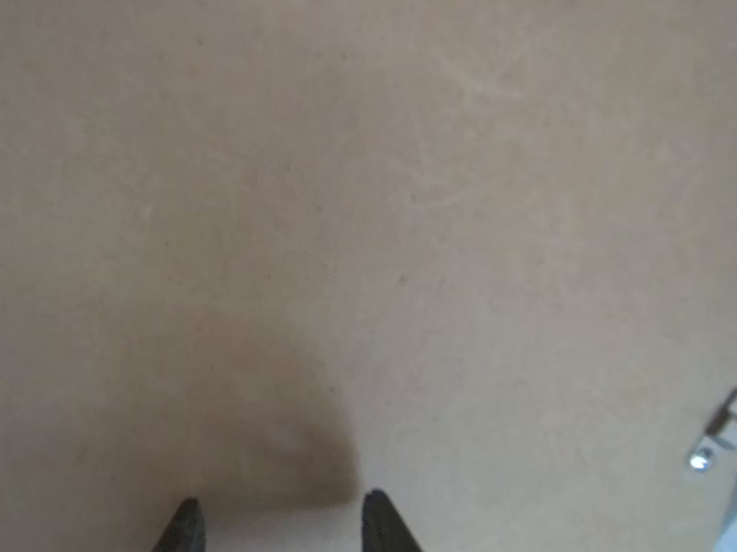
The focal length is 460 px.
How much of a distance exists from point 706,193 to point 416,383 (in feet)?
0.25

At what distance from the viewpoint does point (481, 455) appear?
11.6 cm

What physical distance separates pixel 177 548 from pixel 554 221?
0.10 m

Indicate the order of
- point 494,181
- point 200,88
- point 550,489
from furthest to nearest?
1. point 550,489
2. point 494,181
3. point 200,88

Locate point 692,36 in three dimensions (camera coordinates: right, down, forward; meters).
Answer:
(0.066, -0.047, 0.109)

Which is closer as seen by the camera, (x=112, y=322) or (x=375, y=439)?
(x=112, y=322)

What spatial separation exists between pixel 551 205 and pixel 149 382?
3.58 inches

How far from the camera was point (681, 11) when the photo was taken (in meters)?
0.11

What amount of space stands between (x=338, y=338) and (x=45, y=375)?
0.06 metres

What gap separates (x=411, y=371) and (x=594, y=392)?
0.05 m

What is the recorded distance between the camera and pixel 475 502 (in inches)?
4.67

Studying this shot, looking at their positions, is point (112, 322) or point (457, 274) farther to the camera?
point (457, 274)

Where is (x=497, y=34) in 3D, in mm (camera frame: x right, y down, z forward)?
(24, -44, 95)

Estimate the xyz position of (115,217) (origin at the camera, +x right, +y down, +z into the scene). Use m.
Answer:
(-0.047, -0.010, 0.079)

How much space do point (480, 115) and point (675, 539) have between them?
0.389 ft

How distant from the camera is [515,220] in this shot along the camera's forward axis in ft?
0.34

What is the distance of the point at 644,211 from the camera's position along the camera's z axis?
0.12m

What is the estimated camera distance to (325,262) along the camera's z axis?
94mm

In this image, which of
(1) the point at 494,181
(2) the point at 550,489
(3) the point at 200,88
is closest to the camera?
(3) the point at 200,88

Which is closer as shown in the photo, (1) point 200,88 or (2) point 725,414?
(1) point 200,88

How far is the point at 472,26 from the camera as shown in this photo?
93 mm

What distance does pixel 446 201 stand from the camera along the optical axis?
99mm

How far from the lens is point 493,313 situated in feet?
0.36
